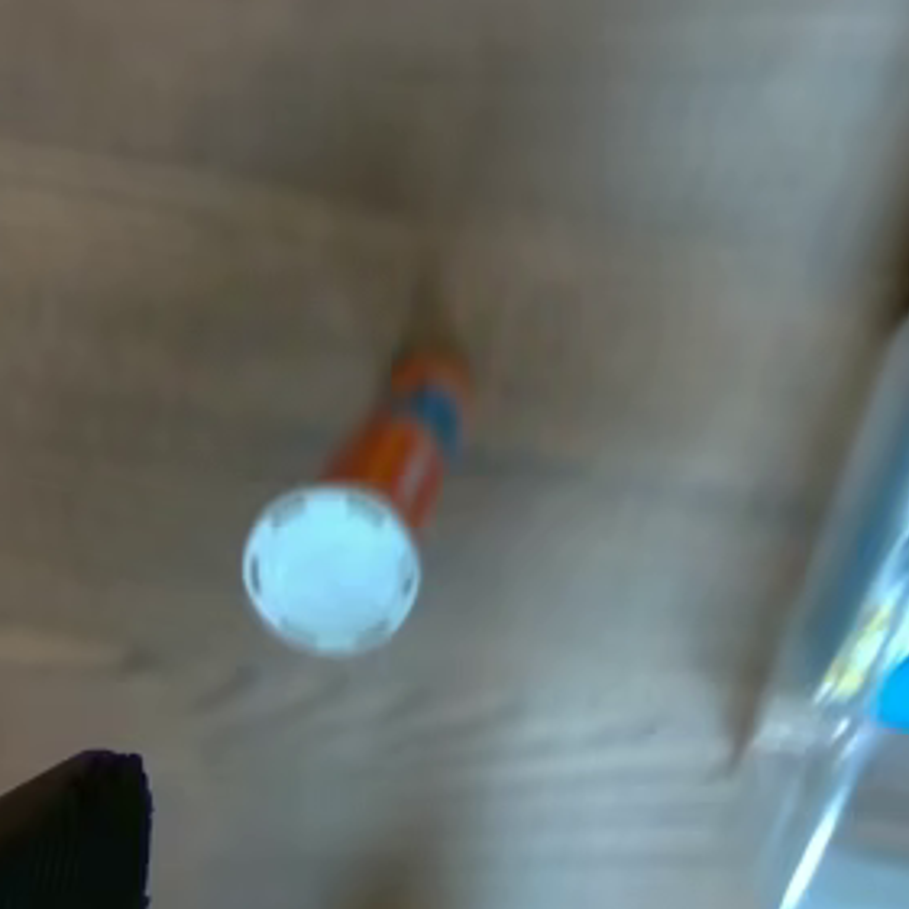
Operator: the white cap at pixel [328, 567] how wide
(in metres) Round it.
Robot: About 0.03 m
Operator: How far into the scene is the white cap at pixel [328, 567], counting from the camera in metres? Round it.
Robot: About 0.20 m
